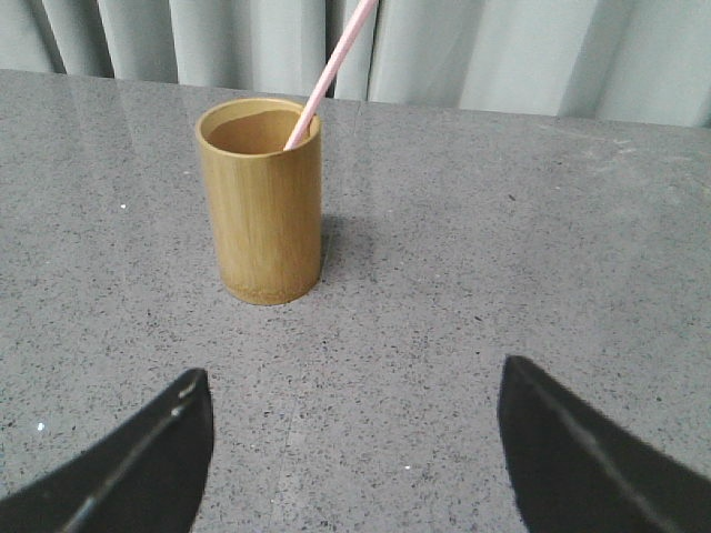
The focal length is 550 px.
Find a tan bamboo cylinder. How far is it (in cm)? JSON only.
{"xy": [263, 200], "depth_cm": 34.3}
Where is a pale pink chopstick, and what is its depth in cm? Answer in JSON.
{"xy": [331, 69], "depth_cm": 35.4}
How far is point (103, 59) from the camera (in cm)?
72.4
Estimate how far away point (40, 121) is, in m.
0.610
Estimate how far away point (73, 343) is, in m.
0.376
